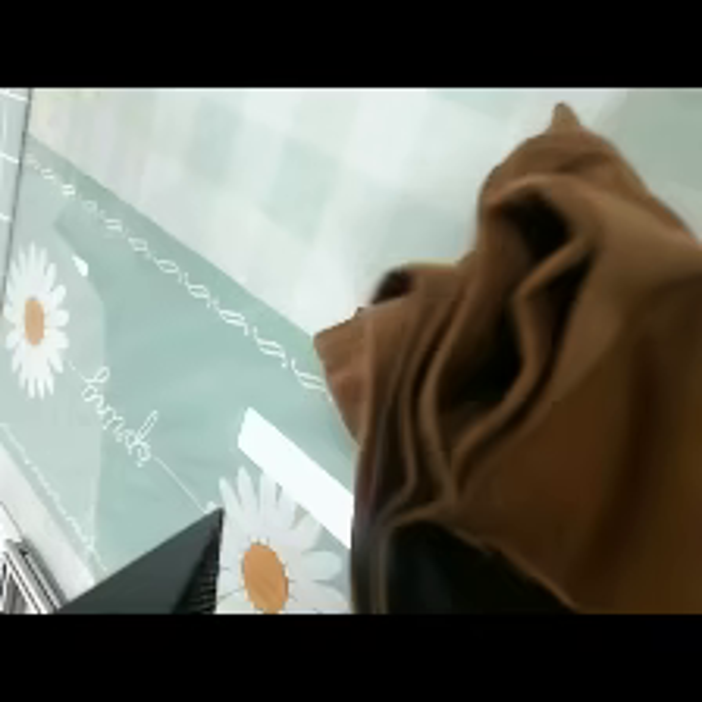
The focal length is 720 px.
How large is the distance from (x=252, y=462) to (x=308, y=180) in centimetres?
15.2

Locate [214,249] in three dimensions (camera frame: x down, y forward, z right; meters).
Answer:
(-0.080, 0.403, -0.050)

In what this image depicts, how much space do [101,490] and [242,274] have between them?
23.4cm

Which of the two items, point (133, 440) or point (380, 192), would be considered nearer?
point (380, 192)

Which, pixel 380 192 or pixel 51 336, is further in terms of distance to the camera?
pixel 51 336

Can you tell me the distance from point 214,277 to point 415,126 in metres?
0.154

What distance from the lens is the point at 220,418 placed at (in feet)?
1.353

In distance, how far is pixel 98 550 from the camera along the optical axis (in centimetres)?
54.9

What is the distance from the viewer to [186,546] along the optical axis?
6.48 inches

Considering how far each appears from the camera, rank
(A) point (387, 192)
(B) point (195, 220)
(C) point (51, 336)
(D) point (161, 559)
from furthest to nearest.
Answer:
(C) point (51, 336), (B) point (195, 220), (A) point (387, 192), (D) point (161, 559)

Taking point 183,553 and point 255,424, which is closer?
point 183,553

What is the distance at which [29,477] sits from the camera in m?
0.643

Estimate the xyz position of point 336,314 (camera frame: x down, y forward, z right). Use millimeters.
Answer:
(-35, 335, 15)

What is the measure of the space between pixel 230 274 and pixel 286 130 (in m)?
0.083

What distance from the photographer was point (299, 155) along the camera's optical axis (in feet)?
1.135

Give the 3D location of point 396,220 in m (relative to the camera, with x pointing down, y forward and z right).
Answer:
(-0.072, 0.304, 0.039)

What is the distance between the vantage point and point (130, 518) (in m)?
0.505

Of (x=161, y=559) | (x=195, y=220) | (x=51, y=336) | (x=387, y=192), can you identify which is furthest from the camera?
(x=51, y=336)

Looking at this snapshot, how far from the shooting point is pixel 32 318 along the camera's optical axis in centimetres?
60.5

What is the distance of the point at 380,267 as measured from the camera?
312 millimetres

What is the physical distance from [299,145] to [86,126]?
0.229 metres

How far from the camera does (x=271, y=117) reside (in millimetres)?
359

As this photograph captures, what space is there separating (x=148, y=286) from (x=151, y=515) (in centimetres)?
15.2
